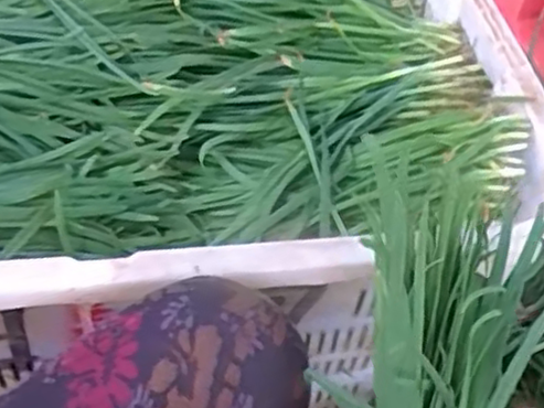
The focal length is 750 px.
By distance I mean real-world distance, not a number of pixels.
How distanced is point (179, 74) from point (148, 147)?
7.5 cm

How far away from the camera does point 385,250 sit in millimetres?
395

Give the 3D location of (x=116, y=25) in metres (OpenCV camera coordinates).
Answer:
(-0.121, -0.137, 0.608)

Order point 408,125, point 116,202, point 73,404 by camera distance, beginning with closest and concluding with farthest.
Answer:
point 73,404 → point 116,202 → point 408,125

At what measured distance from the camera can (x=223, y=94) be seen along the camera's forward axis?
1.920ft

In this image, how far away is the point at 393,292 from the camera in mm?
393

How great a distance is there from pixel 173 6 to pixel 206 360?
1.147ft

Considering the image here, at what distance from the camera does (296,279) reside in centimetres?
47.1

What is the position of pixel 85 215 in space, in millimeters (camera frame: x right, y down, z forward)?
(-126, 9, 513)

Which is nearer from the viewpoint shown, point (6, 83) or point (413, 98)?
point (6, 83)

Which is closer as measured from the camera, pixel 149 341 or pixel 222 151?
pixel 149 341

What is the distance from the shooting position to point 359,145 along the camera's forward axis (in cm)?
57.2

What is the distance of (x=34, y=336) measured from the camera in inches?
19.87

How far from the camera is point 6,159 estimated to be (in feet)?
1.756

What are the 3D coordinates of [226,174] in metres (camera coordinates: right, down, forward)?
(-0.034, -0.021, 0.567)

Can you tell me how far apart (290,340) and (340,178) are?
0.169 metres

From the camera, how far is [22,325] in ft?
1.619

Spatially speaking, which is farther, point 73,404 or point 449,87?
point 449,87

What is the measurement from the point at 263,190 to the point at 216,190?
35 millimetres

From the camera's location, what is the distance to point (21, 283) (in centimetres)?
43.7

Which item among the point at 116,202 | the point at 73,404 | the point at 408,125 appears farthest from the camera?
the point at 408,125

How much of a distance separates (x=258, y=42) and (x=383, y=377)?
348mm

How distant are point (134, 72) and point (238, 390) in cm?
29.4
